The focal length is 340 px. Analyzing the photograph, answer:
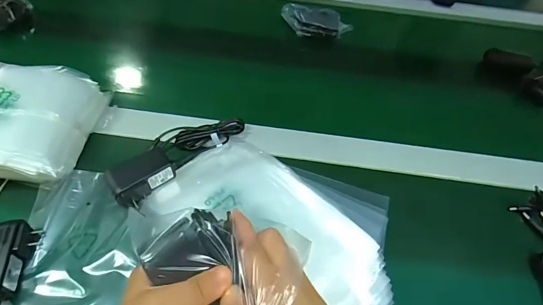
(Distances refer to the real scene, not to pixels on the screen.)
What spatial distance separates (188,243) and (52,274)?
0.20 metres

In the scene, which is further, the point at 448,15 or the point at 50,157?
the point at 448,15

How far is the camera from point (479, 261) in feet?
1.39

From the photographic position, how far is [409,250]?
489 mm

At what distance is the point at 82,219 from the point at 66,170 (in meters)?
0.06

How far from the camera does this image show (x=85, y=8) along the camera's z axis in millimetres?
1051

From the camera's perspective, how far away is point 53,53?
106.8cm

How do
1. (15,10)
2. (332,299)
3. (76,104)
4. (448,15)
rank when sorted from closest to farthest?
(332,299) → (76,104) → (15,10) → (448,15)

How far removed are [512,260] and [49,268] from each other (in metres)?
0.51

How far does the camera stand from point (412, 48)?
1243mm

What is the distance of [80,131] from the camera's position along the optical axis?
41.7 cm

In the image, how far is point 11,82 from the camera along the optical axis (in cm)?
40.3

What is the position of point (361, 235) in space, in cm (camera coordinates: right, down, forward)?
(9.5, 8.8, 36.4)

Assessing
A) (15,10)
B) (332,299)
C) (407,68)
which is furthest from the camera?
(407,68)

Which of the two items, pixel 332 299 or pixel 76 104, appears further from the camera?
pixel 76 104

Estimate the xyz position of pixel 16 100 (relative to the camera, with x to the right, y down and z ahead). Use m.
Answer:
(-0.301, -0.061, 0.389)

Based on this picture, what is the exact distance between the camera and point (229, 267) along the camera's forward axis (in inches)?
8.96

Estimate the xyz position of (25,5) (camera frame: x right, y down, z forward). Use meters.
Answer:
(-0.454, -0.271, 0.606)

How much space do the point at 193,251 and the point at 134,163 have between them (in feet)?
0.68

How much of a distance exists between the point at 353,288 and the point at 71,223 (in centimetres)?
30.7

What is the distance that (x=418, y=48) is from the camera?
1222 millimetres

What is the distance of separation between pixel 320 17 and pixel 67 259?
57.0 cm

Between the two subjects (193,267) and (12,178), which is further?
(12,178)
